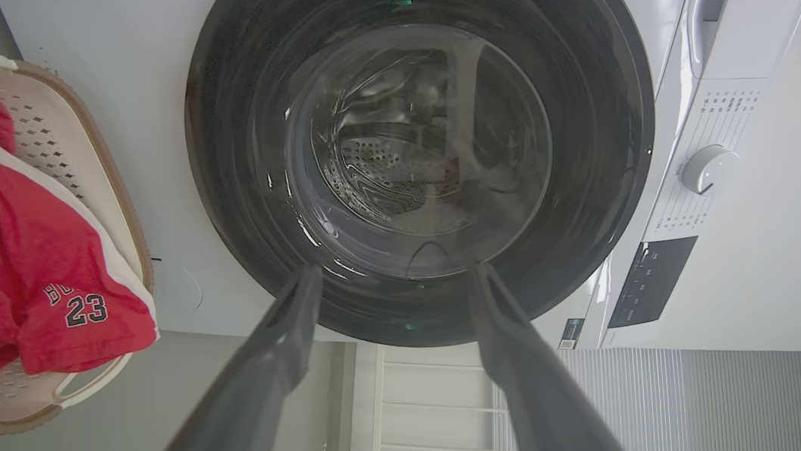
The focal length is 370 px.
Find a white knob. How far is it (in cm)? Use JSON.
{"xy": [710, 165], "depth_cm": 40.9}
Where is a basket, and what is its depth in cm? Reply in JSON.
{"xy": [15, 401], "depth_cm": 32.6}
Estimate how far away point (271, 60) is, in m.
0.362
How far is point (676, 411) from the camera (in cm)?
189.9
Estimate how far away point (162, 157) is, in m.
0.455
